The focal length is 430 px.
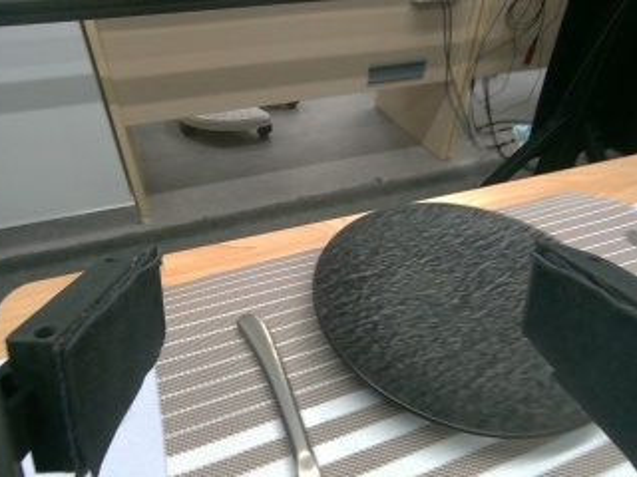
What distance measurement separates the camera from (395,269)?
13.16 inches

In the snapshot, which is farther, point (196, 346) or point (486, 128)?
point (486, 128)

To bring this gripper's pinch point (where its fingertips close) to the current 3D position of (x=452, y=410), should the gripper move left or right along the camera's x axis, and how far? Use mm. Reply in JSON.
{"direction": "right", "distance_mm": 69}

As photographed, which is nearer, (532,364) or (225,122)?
(532,364)

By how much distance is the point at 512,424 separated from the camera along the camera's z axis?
0.234 m

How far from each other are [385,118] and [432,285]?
1818 millimetres

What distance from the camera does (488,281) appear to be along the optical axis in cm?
33.2

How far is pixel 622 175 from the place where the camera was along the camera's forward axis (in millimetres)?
500

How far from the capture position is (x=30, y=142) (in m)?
1.112

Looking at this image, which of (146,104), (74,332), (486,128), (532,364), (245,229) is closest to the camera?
(74,332)

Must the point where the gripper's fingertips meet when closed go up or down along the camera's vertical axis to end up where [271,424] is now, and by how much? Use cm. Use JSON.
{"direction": "down", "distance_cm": 10.0}

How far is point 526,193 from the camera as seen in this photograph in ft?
1.544

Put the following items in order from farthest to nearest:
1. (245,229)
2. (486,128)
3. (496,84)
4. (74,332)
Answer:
(486,128)
(496,84)
(245,229)
(74,332)

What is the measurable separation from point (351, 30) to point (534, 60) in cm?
75.1

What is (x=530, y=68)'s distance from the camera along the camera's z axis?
63.84 inches

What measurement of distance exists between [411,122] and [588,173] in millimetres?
1456

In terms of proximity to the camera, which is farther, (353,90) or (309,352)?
(353,90)

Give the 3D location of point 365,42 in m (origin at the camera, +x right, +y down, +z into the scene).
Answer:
(0.141, -0.602, 1.328)

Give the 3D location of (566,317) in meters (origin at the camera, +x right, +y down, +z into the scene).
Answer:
(0.048, 0.015, 0.085)

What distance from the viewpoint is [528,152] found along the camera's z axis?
4.735 feet

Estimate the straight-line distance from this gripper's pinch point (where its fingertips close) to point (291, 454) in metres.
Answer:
0.164

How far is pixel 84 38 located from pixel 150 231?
0.562 m

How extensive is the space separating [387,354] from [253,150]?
5.197 feet

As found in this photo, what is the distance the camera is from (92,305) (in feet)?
0.227

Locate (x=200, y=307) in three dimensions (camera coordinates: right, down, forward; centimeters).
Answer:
(-8.8, 5.1, 31.5)

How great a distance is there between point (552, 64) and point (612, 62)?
0.483ft

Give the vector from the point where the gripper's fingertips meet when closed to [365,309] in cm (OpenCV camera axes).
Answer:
(2.8, 4.1, 18.5)
